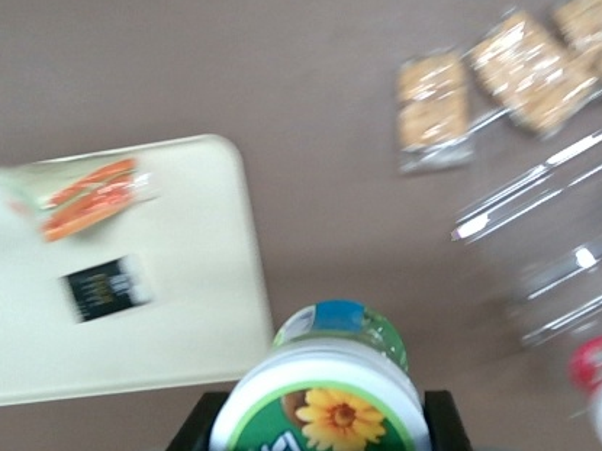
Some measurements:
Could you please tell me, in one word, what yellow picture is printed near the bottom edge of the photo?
Flower
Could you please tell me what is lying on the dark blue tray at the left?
The tray at the left is actually off-white rather than dark blue, and it has an orange item in clear packaging and a small black packet on it.
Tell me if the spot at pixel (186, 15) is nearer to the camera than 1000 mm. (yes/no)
Yes.
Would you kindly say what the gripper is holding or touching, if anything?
A white and green container
